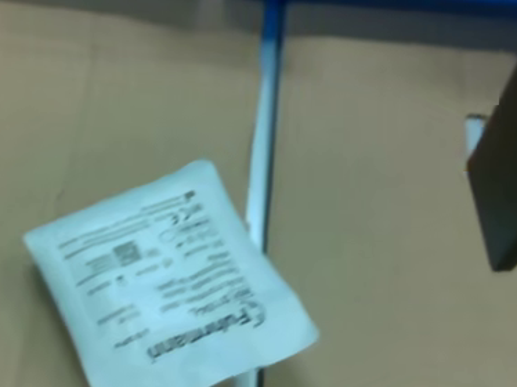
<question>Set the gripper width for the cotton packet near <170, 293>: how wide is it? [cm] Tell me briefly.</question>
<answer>A gripper closing on the cotton packet near <170, 293> needs an opening of about 7.0 cm.</answer>
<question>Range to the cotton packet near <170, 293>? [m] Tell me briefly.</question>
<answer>The camera is separated from the cotton packet near <170, 293> by 0.281 m.</answer>
